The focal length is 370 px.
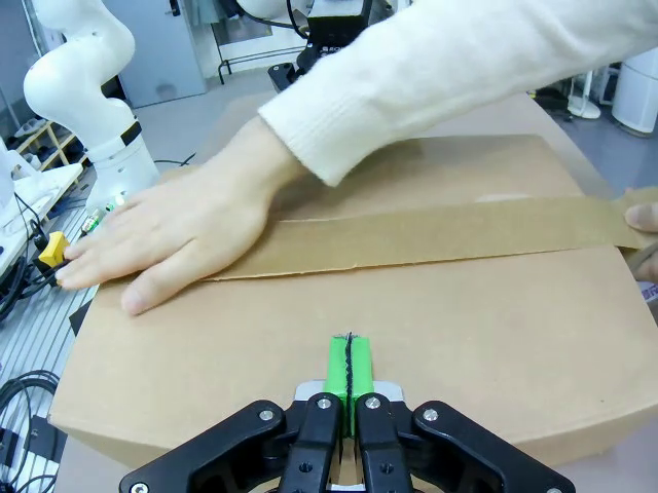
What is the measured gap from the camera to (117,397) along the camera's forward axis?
153 millimetres

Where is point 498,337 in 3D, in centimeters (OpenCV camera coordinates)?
(7.4, 3.7, 15.2)

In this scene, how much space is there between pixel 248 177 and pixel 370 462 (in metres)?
0.177

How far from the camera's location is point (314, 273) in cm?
19.4

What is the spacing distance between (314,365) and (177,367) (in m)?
0.067

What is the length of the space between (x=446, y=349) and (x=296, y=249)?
0.100 meters

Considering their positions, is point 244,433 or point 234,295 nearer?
point 244,433

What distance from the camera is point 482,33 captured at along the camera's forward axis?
0.188 m

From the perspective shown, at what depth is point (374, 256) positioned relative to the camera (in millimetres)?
195

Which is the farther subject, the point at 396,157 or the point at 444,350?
the point at 396,157

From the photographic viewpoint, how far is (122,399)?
0.153 m

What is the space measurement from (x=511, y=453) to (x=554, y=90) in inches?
122.86

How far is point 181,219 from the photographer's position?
0.212 metres

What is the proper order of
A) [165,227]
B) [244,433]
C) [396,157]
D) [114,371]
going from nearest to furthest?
[244,433]
[114,371]
[165,227]
[396,157]

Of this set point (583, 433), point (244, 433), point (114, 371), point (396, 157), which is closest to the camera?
point (244, 433)

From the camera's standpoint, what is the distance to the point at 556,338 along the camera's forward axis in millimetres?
145

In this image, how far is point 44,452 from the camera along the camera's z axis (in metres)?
0.354

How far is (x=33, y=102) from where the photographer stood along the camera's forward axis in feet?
1.309

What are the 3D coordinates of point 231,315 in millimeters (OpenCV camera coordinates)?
(-49, 30, 181)

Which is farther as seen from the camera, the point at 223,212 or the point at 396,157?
the point at 396,157

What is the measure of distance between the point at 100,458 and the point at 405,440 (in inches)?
10.99

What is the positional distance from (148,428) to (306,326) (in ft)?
0.293

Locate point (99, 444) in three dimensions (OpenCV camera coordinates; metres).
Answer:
(-0.121, 0.099, 0.151)
